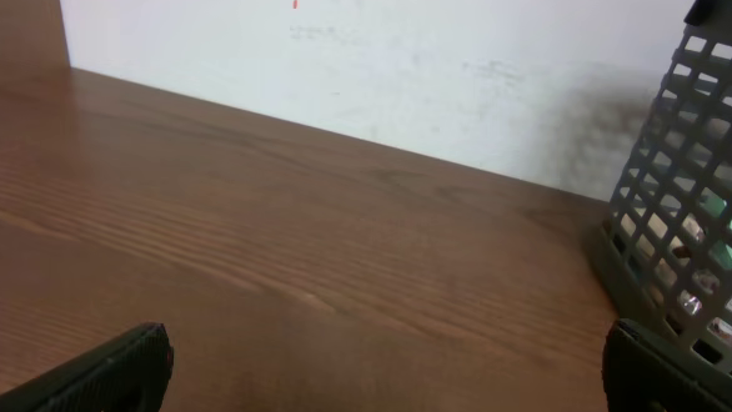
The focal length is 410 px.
what's the real distance the surface at (711, 141) to the surface at (491, 309)
(in cm) Leave out the unit.
21.1
I'd like the distance from the camera to the surface at (491, 309). (in cm) Leave out the unit.
36.3
In this image, which is closer: the surface at (711, 141) or the surface at (389, 119)?
surface at (711, 141)
